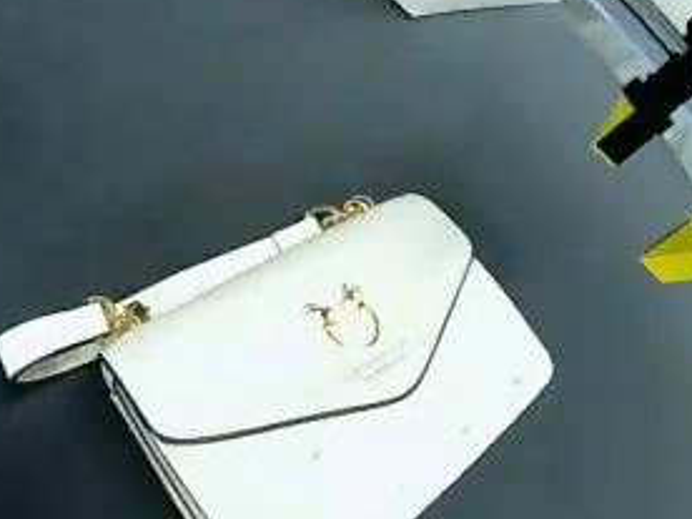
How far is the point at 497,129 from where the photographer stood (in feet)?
1.53

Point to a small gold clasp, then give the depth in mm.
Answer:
[347,314], 246 mm

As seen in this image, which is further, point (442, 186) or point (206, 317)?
point (442, 186)

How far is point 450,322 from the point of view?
0.27 m

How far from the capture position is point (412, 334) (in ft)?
0.83

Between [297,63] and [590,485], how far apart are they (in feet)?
1.26

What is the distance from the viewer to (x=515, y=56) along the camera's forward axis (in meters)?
0.56

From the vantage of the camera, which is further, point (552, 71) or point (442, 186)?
point (552, 71)

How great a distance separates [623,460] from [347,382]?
275 mm

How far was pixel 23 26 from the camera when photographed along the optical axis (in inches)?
12.58

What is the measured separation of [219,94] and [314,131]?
0.234 feet

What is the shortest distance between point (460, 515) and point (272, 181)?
23.4cm

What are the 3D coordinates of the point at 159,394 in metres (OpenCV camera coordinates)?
(-0.074, 0.053, 0.196)

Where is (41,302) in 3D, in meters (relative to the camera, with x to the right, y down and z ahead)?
(-0.155, 0.017, 0.240)

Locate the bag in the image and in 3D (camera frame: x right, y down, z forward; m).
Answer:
[322, 392], at (-0.010, 0.057, 0.222)

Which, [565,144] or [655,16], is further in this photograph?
[655,16]

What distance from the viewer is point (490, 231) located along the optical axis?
39.7cm

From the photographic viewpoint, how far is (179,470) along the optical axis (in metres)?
0.18

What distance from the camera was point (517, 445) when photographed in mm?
320
